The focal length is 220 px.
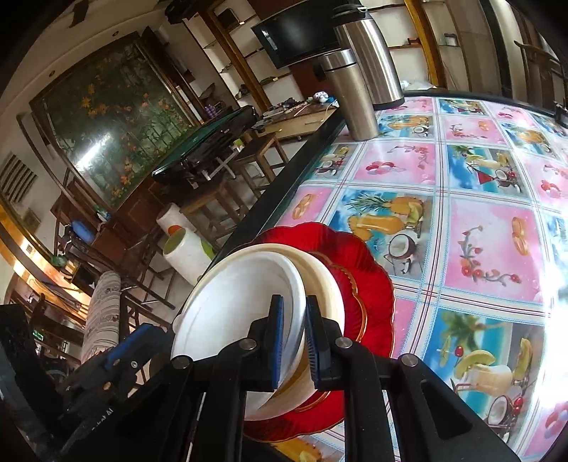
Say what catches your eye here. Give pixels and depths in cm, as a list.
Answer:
- cream bowl (328,281): 14.2 cm
- red plate (369,270): 16.2 cm

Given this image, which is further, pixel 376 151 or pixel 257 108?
pixel 257 108

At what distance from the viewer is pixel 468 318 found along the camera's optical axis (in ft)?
0.429

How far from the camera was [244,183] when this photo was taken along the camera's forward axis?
221.3 centimetres

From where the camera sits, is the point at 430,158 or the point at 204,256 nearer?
the point at 430,158

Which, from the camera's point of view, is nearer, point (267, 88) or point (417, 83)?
point (417, 83)

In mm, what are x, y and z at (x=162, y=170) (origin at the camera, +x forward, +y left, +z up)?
(1595, 1107, 639)

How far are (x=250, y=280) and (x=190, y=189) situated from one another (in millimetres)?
2221

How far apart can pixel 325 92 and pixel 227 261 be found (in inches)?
102.41

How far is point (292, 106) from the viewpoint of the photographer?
232.5 centimetres

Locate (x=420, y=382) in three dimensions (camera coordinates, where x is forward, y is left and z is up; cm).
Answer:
(5.2, -4.4, -4.6)

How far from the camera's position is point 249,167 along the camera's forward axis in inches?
76.69

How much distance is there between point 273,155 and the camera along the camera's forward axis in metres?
2.170

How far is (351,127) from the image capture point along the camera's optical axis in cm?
37.0

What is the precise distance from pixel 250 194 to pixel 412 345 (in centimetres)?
199.4

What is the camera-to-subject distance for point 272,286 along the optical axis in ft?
0.534

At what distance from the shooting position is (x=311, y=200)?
12.45 inches

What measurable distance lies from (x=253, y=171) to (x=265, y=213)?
1799 mm
